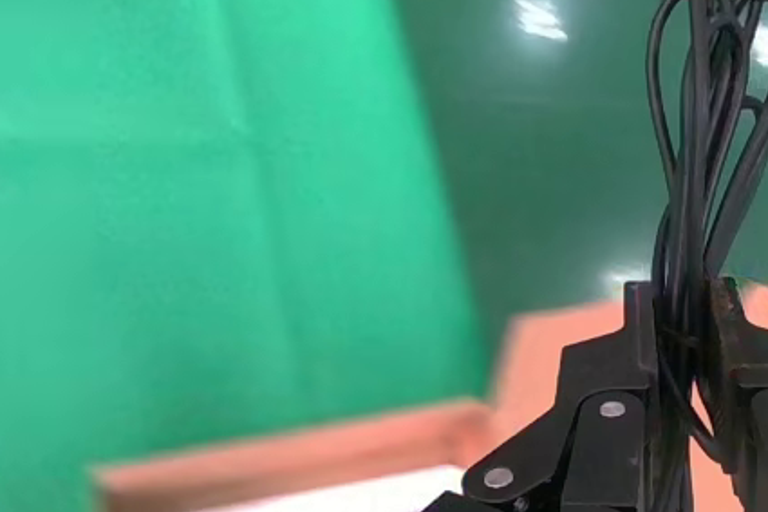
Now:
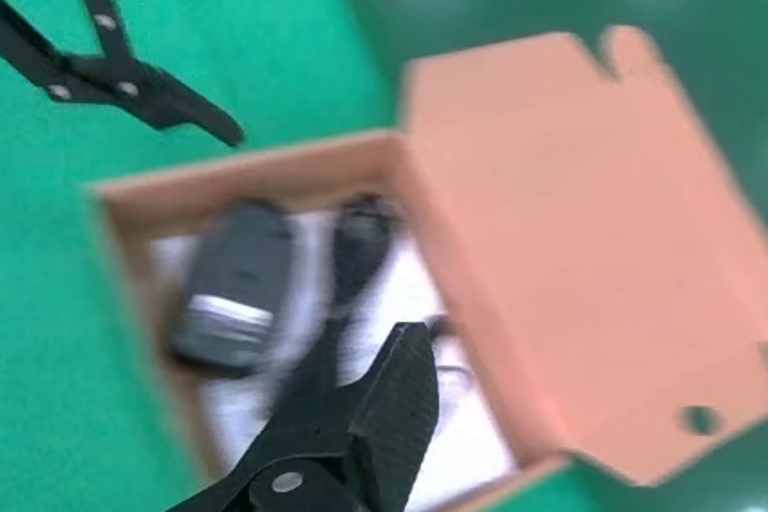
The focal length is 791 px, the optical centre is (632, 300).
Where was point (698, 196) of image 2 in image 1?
out of view
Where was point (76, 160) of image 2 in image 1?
[84, 396]
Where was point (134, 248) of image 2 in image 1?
out of view
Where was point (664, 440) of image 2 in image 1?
out of view
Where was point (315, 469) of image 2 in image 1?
on the gripper
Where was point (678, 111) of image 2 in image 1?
out of view
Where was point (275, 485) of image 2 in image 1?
on the gripper
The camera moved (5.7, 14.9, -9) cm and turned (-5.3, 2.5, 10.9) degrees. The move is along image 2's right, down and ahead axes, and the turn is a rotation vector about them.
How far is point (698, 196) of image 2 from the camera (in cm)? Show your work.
Match in image 1: out of view, so can't triangulate
Estimated depth ~ 58.9 cm
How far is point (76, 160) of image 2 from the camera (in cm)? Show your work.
Match in image 1: (84, 396)
Lens distortion: small
With the camera's turn undone = (84, 396) rotated by (5.3, -2.5, -10.9) degrees = (61, 431)
Shift in y = 431 - 160 = 271 px
Pixels from centre = 431 - 300 = 131 px
Depth = (focal length * move down - pixels from centre * move ahead) / shift = (791 * 14.9 - 131 * (-9)) / 271 = (11785.9 - (-1179)) / 271 = 12964.9 / 271 = 47.8 cm
